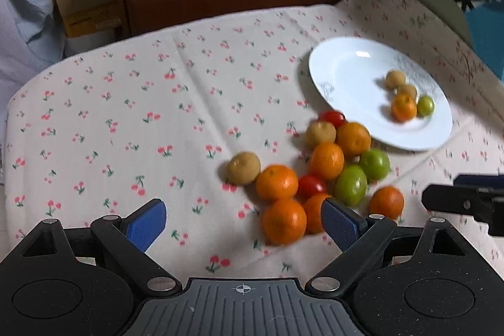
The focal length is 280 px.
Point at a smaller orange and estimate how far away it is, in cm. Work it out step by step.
Position in the image: (325, 164)
Edge pixels: (311, 153), (343, 168)
Apparent size = sqrt((343 - 311)^2 + (168 - 153)^2) = 35 px
True size: about 3.0 cm
Distance = focal length * true size / apparent size = 280 * 3.0 / 35 = 24.0 cm
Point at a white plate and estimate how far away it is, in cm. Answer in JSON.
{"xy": [348, 69], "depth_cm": 34.0}
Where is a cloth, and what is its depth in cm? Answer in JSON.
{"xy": [121, 125], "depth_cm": 25.9}
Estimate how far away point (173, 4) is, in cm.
39.9
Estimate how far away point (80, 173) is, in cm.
22.1
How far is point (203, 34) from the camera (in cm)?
36.4
